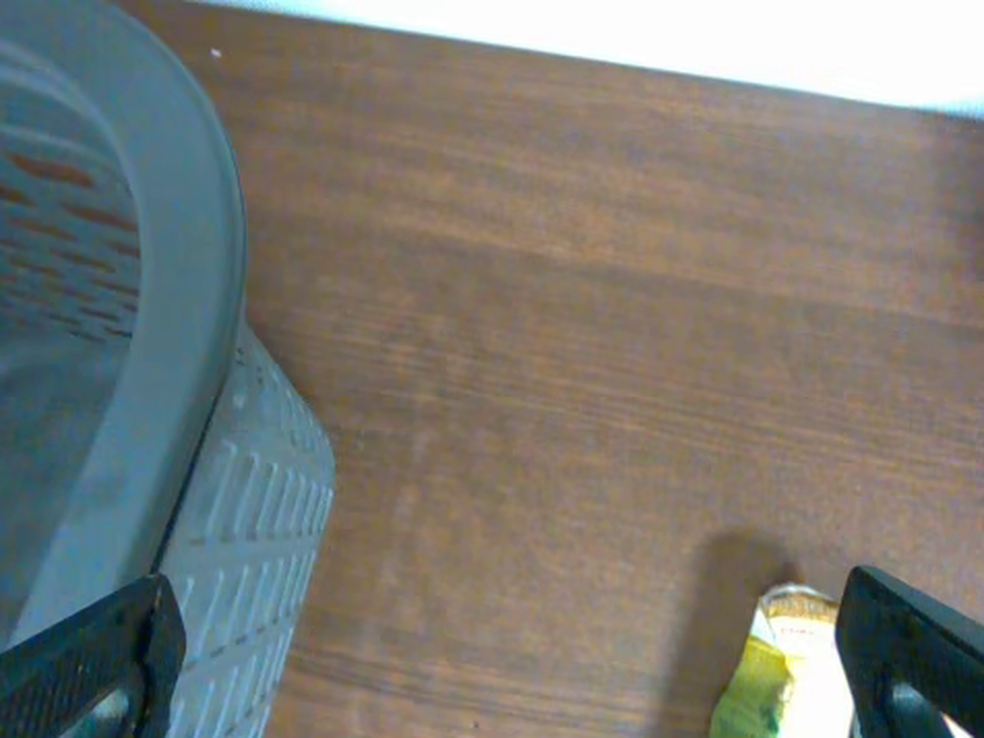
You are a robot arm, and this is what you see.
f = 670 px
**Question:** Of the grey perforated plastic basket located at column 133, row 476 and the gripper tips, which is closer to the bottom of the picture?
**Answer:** The gripper tips.

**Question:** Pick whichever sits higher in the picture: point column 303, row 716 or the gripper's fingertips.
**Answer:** The gripper's fingertips.

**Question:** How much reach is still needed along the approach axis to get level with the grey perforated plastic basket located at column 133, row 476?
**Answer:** 2.9 cm.

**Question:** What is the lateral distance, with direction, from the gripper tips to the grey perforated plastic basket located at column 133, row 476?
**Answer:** 6.8 cm left.

